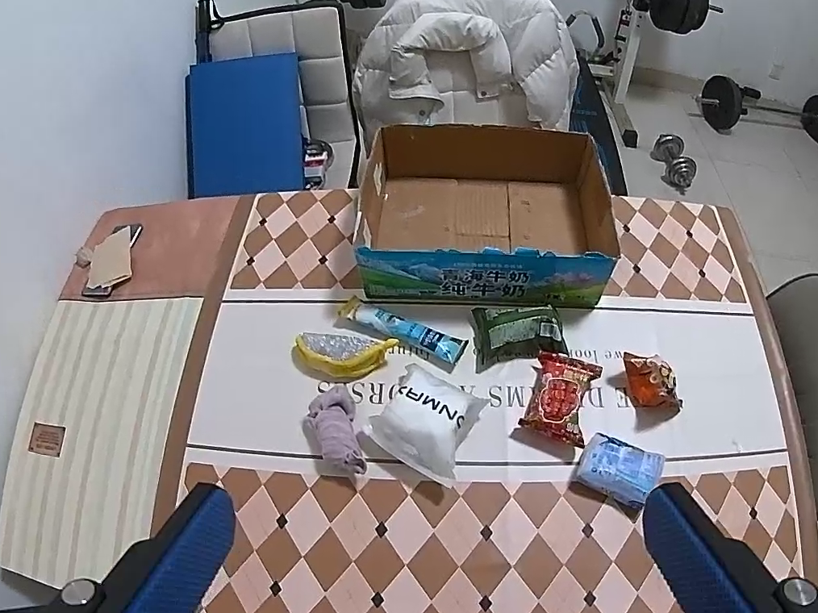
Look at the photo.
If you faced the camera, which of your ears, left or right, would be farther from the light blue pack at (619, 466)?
right
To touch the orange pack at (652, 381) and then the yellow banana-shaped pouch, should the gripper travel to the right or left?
left
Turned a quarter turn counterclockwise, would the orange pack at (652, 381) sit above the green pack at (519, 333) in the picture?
yes
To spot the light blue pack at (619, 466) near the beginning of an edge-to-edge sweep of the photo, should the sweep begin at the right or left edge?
right
